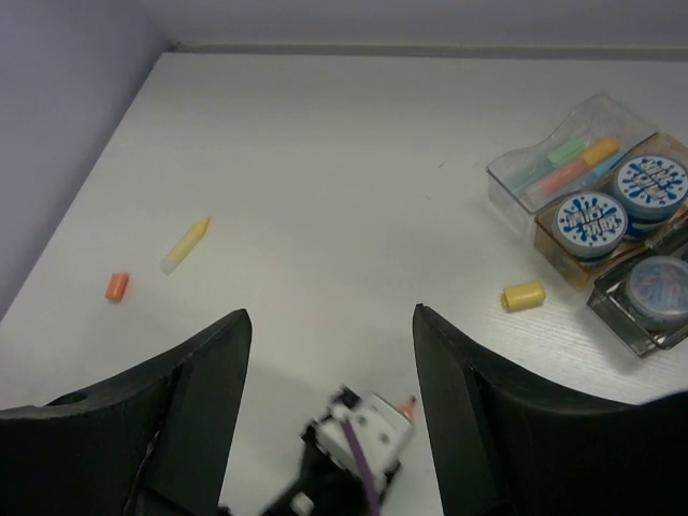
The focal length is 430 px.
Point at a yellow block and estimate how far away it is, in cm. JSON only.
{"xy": [524, 296], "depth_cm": 44.9}
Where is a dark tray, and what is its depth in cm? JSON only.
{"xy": [614, 310], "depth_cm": 39.3}
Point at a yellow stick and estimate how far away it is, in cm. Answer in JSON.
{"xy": [185, 243], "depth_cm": 63.7}
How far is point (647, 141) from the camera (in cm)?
42.5
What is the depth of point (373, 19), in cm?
65.7
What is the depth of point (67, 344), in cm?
64.4
